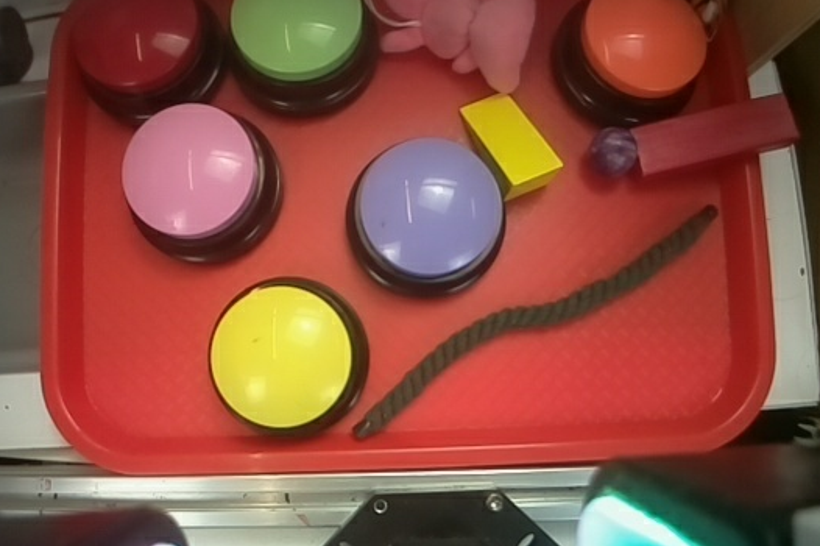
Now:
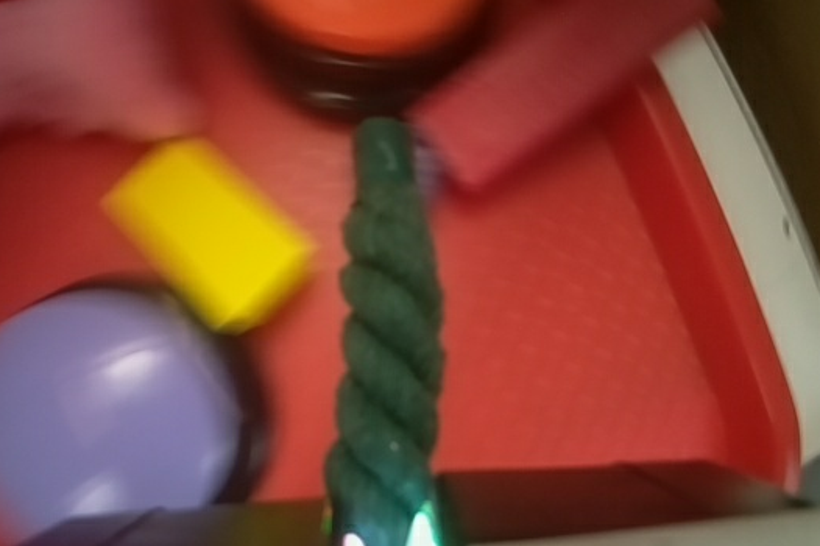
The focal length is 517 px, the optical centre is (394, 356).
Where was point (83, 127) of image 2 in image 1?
[466, 70]
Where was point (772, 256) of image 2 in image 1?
[788, 283]
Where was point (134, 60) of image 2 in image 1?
[519, 51]
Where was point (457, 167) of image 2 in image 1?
[641, 163]
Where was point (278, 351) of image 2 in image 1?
[513, 219]
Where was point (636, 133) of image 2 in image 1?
[736, 184]
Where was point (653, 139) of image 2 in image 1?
[744, 190]
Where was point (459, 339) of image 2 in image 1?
[606, 251]
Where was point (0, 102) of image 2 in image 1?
[433, 39]
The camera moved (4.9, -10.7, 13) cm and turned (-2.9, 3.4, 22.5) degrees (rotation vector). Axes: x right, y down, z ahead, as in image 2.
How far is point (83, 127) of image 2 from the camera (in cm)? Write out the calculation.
In image 1: (466, 70)
Lens distortion: too large to triangulate
Depth by eye ≈ 14.6 cm
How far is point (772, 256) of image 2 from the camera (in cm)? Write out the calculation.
In image 1: (788, 283)
Lens distortion: too large to triangulate
Depth by eye ≈ 17.2 cm
